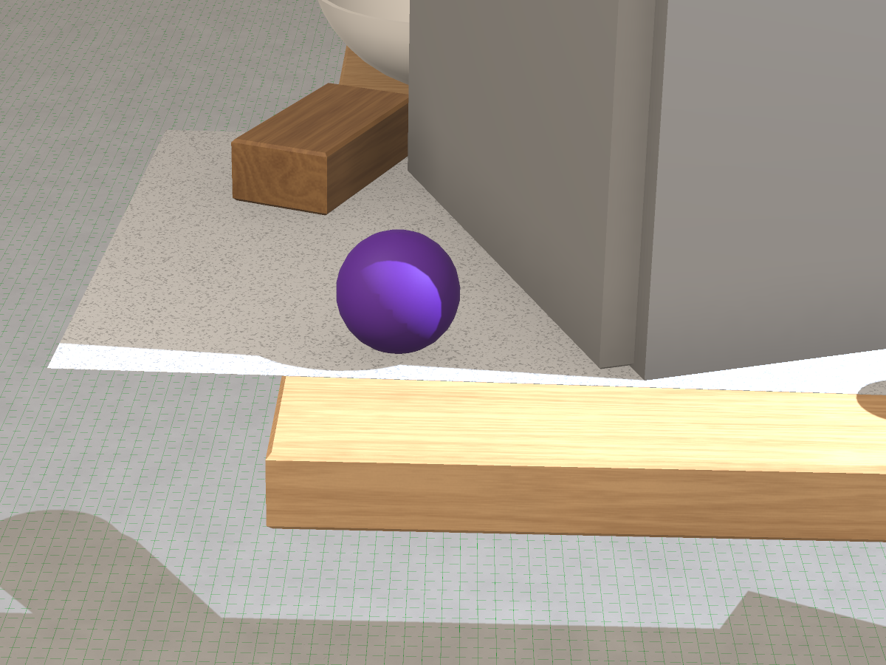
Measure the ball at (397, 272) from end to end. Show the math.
True size ≈ 4.6 cm
Edges: (397, 229), (397, 353)
Apparent size = 353 - 229 = 124 px
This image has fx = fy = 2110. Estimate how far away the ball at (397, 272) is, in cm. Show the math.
Depth = focal length · true size / apparent size = 2110 · 4.6 / 124 = 78.3 cm
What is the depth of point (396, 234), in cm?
78.8
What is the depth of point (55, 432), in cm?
257.5
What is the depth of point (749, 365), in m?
0.80
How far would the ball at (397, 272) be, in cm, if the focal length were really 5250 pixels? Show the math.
Depth = focal length · true size / apparent size = 5250 · 4.6 / 124 = 194.8 cm
